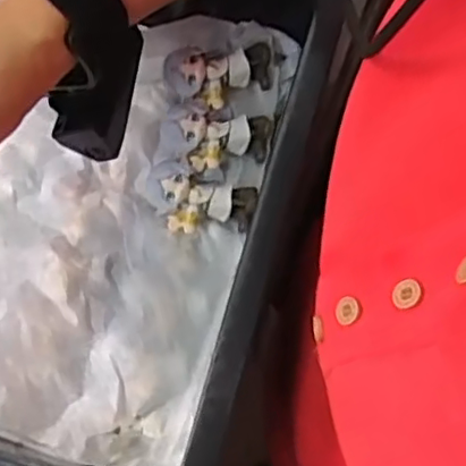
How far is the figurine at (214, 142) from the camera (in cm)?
40.5
